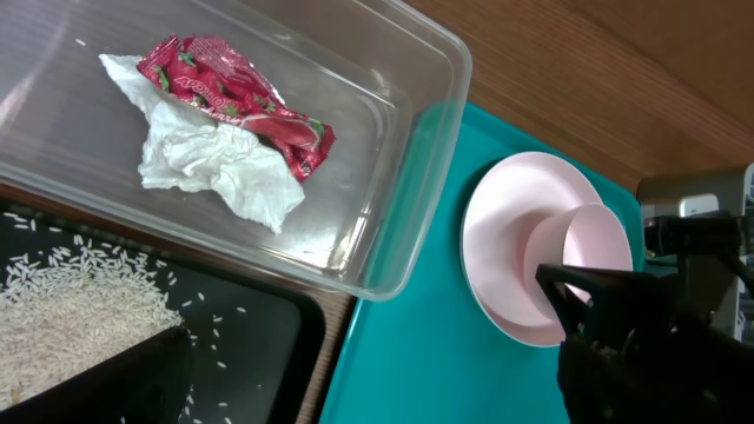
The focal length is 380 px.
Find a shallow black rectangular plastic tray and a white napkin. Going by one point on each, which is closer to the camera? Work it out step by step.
Shallow black rectangular plastic tray: at (268, 343), depth ≈ 29.1 cm
White napkin: at (205, 154), depth ≈ 25.7 cm
Depths: 25.7 < 29.1
Closer: white napkin
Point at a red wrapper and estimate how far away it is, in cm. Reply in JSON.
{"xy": [192, 66], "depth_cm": 25.1}
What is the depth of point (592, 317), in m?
0.25
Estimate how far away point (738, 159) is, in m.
0.54
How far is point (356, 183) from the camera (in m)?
0.33
